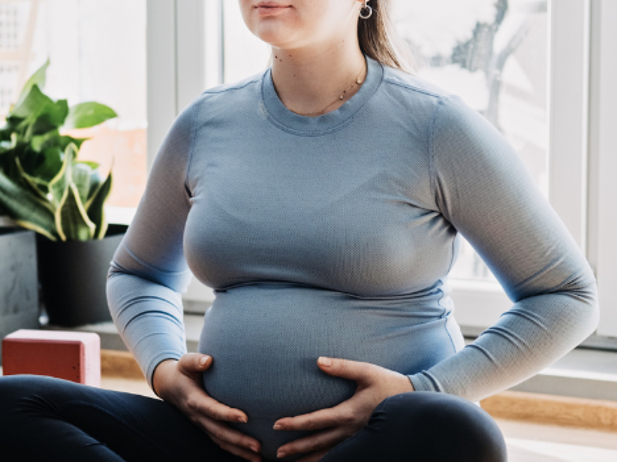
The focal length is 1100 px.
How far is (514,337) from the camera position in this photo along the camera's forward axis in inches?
51.7

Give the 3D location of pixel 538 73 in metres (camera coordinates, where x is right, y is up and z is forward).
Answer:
(0.49, 0.34, 2.33)

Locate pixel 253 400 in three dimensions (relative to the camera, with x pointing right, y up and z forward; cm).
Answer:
(-6, -20, 131)

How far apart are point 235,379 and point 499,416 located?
1.07 m

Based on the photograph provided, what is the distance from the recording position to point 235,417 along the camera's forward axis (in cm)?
130

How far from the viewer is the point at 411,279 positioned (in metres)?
1.33

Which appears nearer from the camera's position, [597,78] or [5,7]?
[597,78]

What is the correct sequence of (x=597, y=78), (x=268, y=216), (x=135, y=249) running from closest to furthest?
(x=268, y=216), (x=135, y=249), (x=597, y=78)

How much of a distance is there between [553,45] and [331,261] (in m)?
1.15

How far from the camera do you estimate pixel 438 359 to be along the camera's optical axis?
135 cm

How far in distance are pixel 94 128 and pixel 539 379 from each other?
1309 mm

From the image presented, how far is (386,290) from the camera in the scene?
132 cm

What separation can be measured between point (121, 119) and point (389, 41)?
4.70ft

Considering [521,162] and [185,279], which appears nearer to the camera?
[521,162]

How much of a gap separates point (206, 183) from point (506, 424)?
1.06 m

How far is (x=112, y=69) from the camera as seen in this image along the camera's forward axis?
2.78 meters

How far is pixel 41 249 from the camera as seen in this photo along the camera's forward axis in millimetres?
2619

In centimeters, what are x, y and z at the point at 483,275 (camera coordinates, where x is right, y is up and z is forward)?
(39, -10, 249)

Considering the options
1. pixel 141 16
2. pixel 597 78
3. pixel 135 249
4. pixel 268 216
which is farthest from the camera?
pixel 141 16

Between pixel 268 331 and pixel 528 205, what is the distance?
35 cm

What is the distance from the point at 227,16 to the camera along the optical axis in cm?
266

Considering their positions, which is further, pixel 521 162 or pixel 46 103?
pixel 46 103

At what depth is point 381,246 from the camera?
129cm
